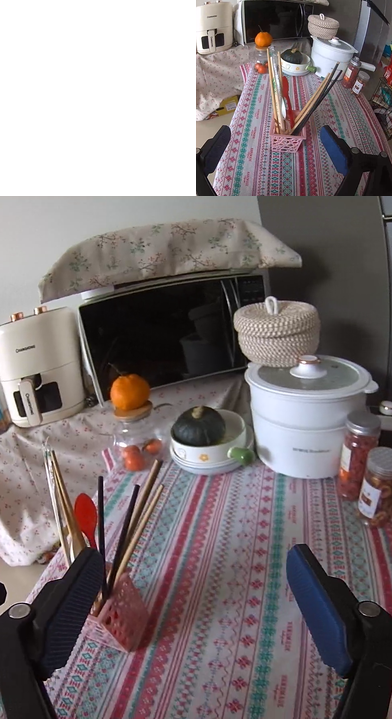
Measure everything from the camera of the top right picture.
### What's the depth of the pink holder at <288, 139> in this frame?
24.8 cm

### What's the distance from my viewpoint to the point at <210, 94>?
56.8 cm

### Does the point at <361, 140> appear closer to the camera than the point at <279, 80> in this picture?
No

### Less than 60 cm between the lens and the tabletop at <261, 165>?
Yes

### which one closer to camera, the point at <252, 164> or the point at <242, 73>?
The point at <252, 164>

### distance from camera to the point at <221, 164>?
23.1 cm

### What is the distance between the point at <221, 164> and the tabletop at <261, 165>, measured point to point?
10.9 cm

